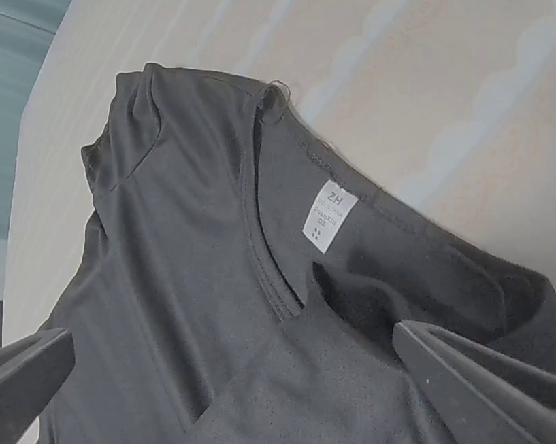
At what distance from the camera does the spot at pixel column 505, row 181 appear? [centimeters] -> The camera is separated from the spot at pixel column 505, row 181 by 12.3 centimeters.
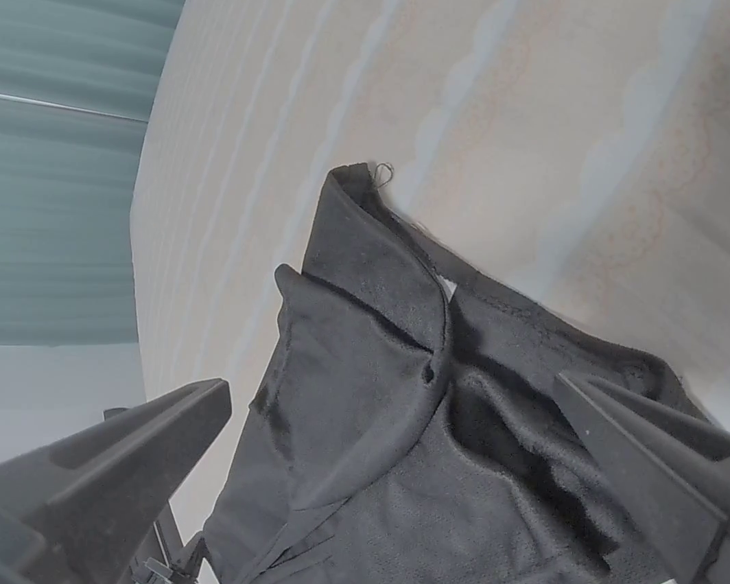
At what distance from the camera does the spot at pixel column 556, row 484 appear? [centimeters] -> The camera is separated from the spot at pixel column 556, row 484 by 10.7 centimeters.
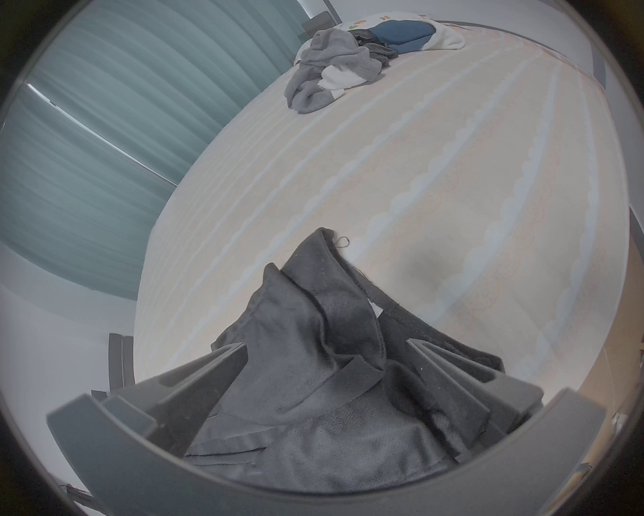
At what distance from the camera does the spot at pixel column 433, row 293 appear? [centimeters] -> The camera is separated from the spot at pixel column 433, row 293 by 10.5 centimeters.
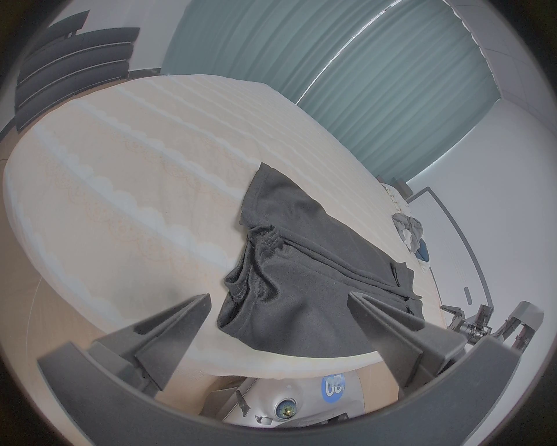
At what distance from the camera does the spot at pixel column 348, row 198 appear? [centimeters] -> The camera is separated from the spot at pixel column 348, row 198 by 40.4 centimeters.
